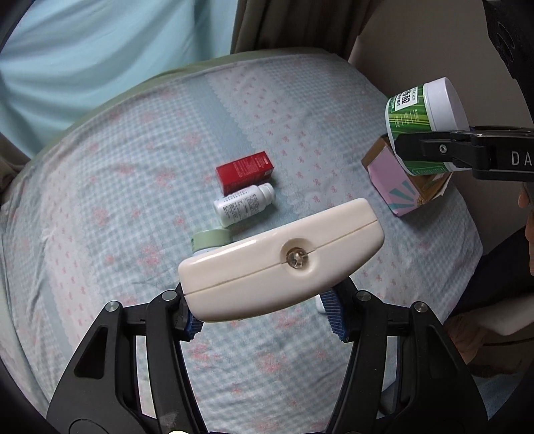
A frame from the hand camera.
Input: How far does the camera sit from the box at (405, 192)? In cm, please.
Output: Its depth is about 36.7 cm.
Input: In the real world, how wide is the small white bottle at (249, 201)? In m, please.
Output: Approximately 0.046 m.
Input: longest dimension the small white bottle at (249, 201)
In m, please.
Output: Roughly 0.108 m.
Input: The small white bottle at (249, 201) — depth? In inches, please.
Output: It's roughly 13.5 in from the lens.
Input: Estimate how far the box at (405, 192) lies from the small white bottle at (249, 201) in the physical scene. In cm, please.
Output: Just about 32.3 cm.
